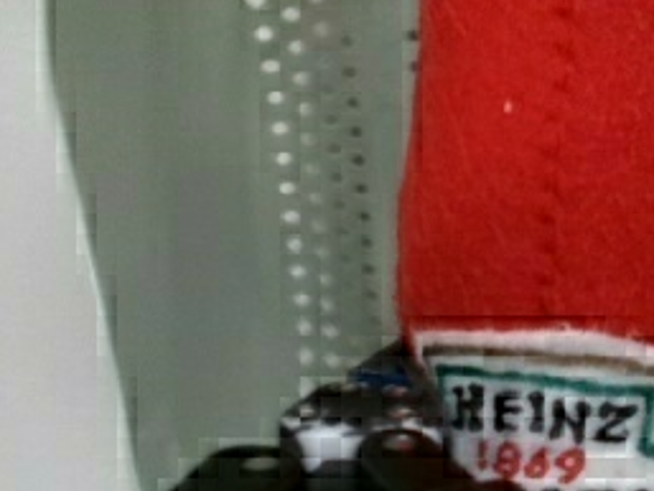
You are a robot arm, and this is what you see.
Query: Give an estimate of the distance between the surface at 535,133 and the surface at 375,181. In cm, please.
Result: 7.4 cm
Query: is the surface at 507,471 more distant from the lens than the surface at 375,181
Result: nope
Query: Guess how far the surface at 375,321 is from the lens. In cm, please.
Result: 21.6 cm
Query: Let me know the depth of the surface at 278,482. In cm, please.
Result: 10.2 cm
Query: What's the camera depth reading for the surface at 67,44 (cm)?
Result: 20.9 cm
